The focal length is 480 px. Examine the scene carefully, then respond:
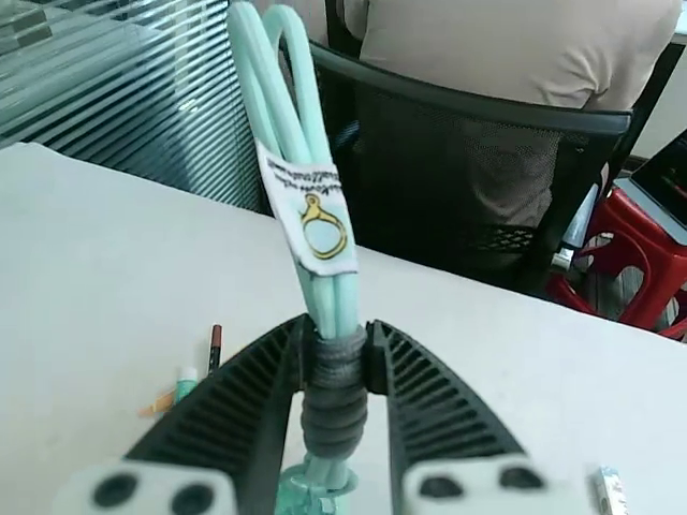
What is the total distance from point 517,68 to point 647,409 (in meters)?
0.397

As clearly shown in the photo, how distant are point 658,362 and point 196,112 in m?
1.043

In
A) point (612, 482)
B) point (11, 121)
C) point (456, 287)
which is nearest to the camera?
point (612, 482)

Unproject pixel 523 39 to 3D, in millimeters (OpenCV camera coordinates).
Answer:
(194, -252, 559)

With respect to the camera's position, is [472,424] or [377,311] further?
[377,311]

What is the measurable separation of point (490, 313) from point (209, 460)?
1.584ft

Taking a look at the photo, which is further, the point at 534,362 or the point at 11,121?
the point at 11,121

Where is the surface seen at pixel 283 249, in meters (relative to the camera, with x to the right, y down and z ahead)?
(-0.084, -0.010, 0.572)

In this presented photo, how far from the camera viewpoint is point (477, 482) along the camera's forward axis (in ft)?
0.252

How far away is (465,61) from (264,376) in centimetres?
57.7

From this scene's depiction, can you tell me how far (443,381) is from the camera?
0.346 ft

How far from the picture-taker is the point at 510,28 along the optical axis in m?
0.559

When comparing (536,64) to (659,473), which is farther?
(536,64)

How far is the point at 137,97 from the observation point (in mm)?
978

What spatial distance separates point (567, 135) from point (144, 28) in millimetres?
827

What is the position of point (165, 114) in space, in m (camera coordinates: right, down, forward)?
(-0.412, -0.313, 1.058)

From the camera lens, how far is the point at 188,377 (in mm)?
434

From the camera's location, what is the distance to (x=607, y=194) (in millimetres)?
1157

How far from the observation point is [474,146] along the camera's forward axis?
623mm

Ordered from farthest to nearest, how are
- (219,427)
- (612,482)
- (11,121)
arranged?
(11,121) > (612,482) > (219,427)

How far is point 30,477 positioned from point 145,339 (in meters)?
0.144

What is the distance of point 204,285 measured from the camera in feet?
1.730

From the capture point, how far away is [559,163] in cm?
59.9
